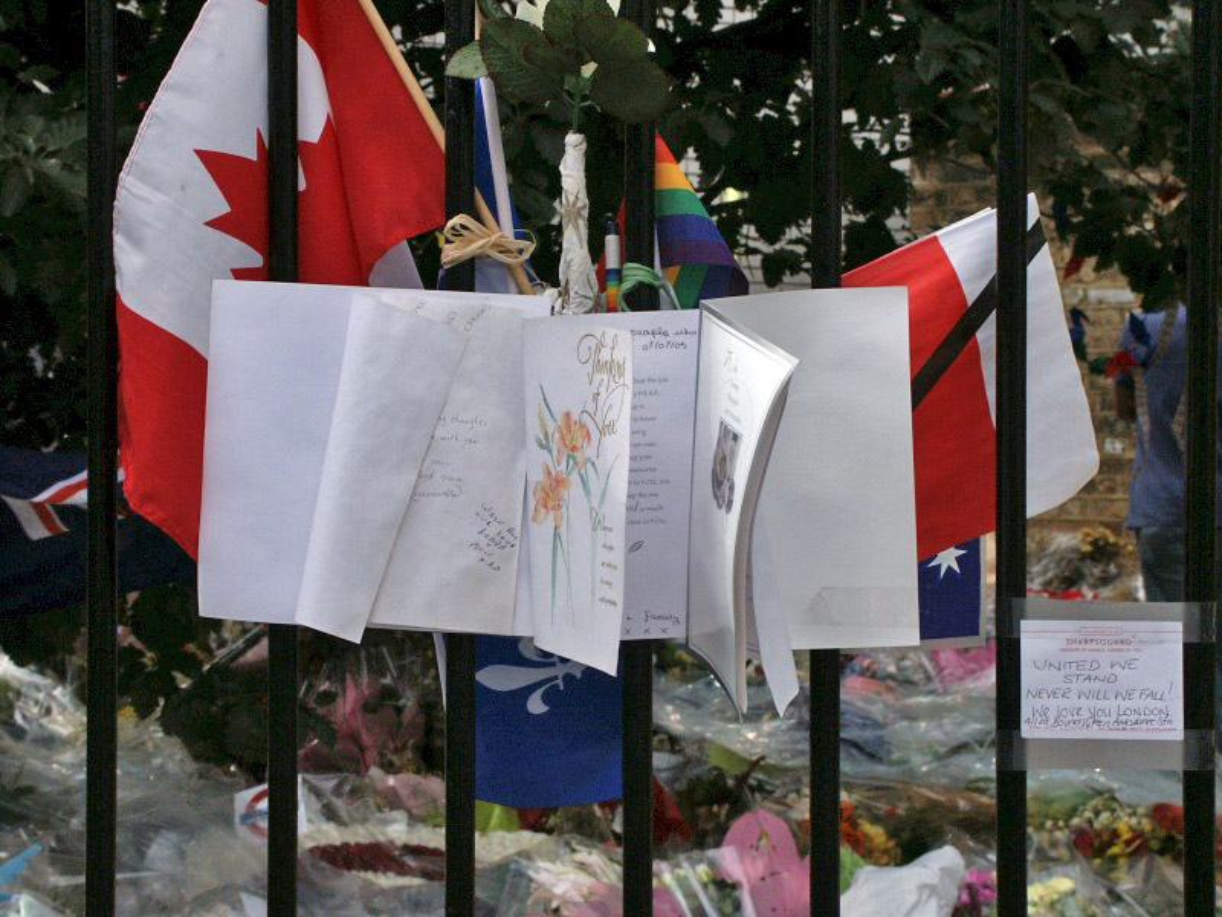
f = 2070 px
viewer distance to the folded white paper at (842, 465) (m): 1.25
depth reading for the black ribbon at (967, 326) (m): 1.34
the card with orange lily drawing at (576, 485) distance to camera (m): 1.24
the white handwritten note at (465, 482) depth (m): 1.26
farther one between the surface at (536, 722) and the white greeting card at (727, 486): surface at (536, 722)
